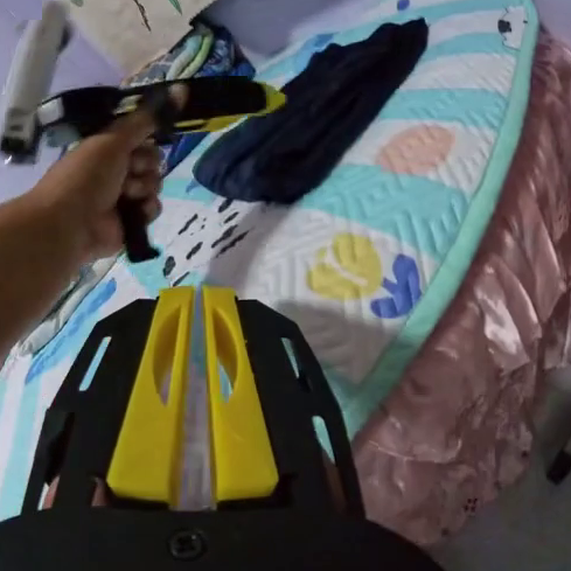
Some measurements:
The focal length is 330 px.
| est. distance the point at <370, 245> to the point at <380, 214> (inches) | 1.1 |
| farther one between the point at <7, 36> and the point at <11, 401> | point at <7, 36> |
| the point at <422, 189> depth (from camera) (inches) | 9.4 |
